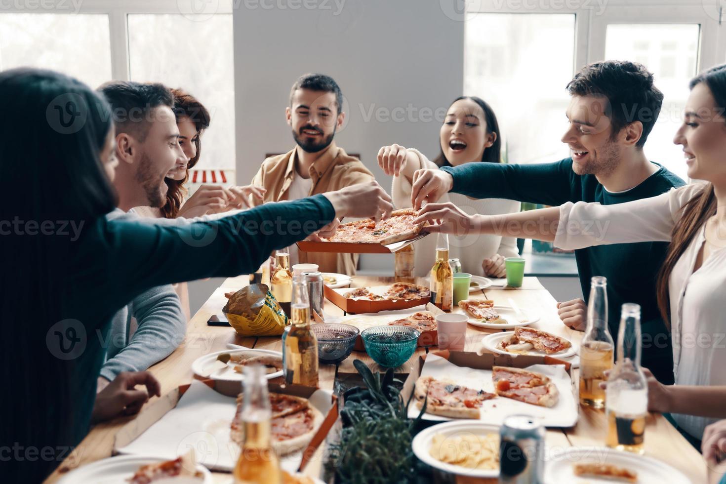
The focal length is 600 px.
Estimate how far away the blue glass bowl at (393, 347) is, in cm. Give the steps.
Edges: (360, 335), (420, 335)
True span ≈ 16.3 cm
Apparent span = 420 - 360 = 60 px
Depth = focal length * true span / apparent span = 600 * 16.3 / 60 = 163.0 cm
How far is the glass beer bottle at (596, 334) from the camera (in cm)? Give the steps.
Edges: (600, 276), (596, 409)
True span ≈ 30.6 cm
Apparent span = sqrt((600 - 596)^2 + (409 - 276)^2) = 133 px
Depth = focal length * true span / apparent span = 600 * 30.6 / 133 = 138.0 cm
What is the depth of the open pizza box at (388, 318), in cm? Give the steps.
Edges: (342, 323), (428, 311)
True span ≈ 30.1 cm
Apparent span = sqrt((428 - 342)^2 + (323 - 311)^2) = 87 px
Depth = focal length * true span / apparent span = 600 * 30.1 / 87 = 207.6 cm
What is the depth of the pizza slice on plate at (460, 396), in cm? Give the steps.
Edges: (418, 378), (493, 398)
True span ≈ 17.7 cm
Apparent span = sqrt((493 - 418)^2 + (398 - 378)^2) = 78 px
Depth = focal length * true span / apparent span = 600 * 17.7 / 78 = 136.2 cm
